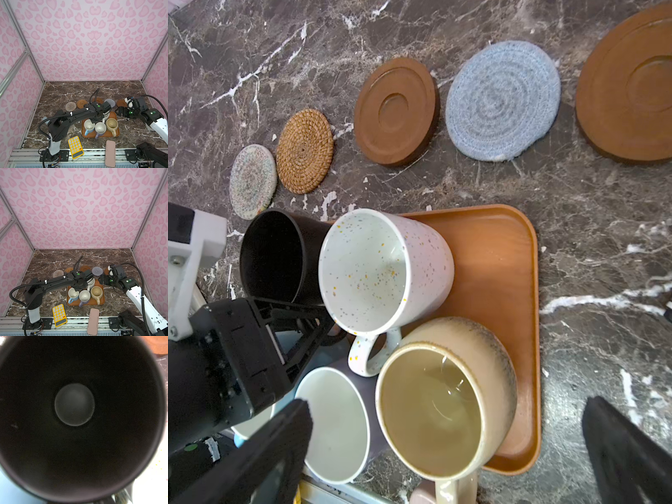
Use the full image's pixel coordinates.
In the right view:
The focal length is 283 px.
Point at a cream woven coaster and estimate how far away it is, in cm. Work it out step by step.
Position in the image: (253, 180)
Endpoints: (248, 220), (258, 145)
Size in the image = sqrt((258 - 248)^2 + (220 - 145)^2) = 76 px
Physical size: about 10.6 cm
Distance from the camera = focal length * physical size / size in the image = 283 * 10.6 / 76 = 39.5 cm
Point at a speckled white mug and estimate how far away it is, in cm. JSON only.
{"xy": [365, 271], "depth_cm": 27.6}
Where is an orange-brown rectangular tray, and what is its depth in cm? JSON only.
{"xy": [502, 284], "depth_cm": 26.2}
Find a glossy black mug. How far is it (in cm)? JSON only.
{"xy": [275, 257], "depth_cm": 29.1}
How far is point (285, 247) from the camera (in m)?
0.299
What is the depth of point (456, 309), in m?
0.281
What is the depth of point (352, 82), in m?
0.355
